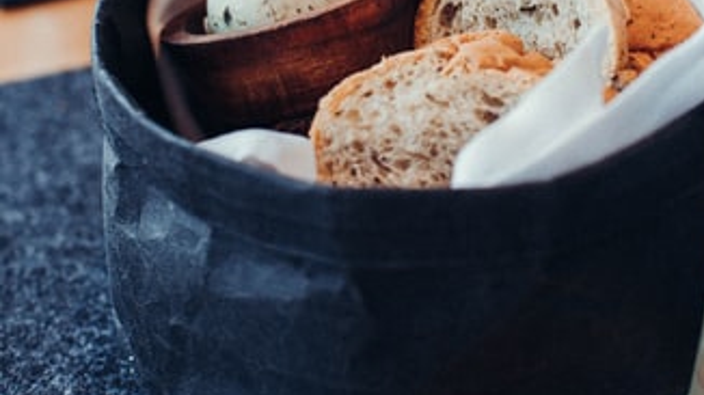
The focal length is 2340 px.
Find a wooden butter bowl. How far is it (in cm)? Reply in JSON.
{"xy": [290, 55], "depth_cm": 79.8}
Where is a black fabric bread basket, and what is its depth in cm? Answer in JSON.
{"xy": [404, 273], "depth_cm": 69.8}
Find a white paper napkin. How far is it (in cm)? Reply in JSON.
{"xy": [515, 137], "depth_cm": 70.4}
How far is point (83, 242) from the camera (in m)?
0.882
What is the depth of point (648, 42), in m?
0.802
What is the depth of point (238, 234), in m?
0.714
